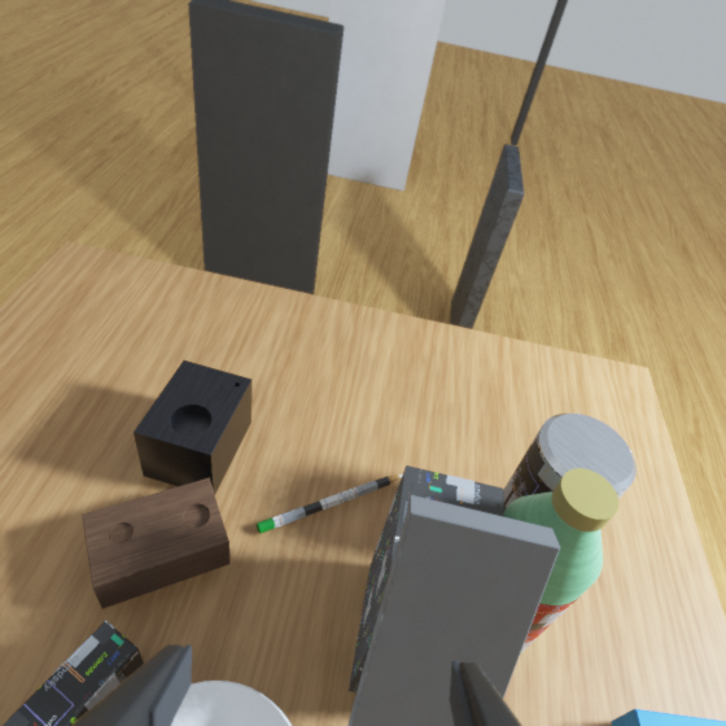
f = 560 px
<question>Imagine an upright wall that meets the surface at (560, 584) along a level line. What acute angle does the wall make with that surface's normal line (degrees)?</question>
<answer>63 degrees</answer>
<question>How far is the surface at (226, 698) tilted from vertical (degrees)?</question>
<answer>28 degrees</answer>
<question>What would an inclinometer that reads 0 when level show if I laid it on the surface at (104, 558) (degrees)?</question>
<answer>0 degrees</answer>
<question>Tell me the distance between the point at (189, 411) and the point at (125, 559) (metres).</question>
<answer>0.12m</answer>
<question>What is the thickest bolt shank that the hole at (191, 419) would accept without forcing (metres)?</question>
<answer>0.03m</answer>
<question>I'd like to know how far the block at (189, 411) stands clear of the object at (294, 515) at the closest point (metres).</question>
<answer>0.04m</answer>
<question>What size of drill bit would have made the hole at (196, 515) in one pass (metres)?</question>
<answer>0.02m</answer>
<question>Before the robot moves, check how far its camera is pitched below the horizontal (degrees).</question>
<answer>44 degrees</answer>
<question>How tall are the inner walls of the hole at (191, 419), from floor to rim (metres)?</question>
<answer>0.01m</answer>
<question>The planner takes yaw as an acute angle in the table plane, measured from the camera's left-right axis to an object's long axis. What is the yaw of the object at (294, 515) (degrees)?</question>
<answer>27 degrees</answer>
